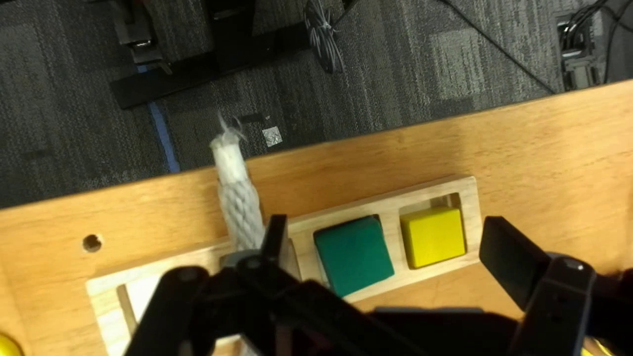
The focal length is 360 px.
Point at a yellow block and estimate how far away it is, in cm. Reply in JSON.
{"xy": [434, 237], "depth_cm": 20.7}
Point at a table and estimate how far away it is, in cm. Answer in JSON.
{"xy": [554, 149], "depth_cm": 23.5}
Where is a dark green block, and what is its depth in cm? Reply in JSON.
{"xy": [354, 254], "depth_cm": 19.4}
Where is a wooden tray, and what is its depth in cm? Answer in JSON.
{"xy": [470, 218], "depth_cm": 21.4}
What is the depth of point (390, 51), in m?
1.13
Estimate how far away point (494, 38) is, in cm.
119.9
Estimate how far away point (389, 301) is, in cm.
22.3
